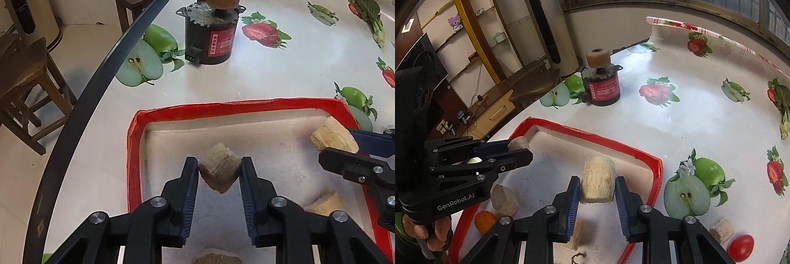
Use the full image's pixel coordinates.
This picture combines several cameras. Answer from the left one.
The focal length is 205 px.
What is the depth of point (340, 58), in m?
0.279
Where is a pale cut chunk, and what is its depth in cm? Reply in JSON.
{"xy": [218, 173], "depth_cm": 10.7}
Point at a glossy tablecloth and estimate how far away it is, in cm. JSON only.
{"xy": [311, 52], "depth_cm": 27.4}
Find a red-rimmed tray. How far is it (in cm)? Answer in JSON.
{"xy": [133, 158], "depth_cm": 13.6}
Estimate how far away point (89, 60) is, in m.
1.234
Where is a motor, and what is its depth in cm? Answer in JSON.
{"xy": [211, 32], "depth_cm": 19.5}
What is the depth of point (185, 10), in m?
0.199
